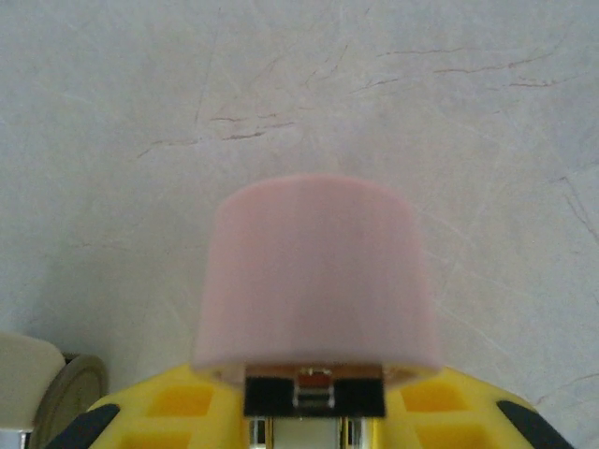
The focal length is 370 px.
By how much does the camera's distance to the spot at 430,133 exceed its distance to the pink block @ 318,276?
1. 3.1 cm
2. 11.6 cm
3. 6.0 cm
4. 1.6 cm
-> 1. 3.1 cm
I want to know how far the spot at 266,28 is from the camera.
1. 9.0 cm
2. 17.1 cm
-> 1. 9.0 cm
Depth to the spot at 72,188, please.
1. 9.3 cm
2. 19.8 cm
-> 1. 9.3 cm
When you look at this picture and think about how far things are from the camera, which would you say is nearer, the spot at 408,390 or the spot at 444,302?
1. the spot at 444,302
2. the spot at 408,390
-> 2. the spot at 408,390
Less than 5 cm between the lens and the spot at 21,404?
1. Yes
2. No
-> 2. No
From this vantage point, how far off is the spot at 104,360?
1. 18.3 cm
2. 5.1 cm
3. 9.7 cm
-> 3. 9.7 cm
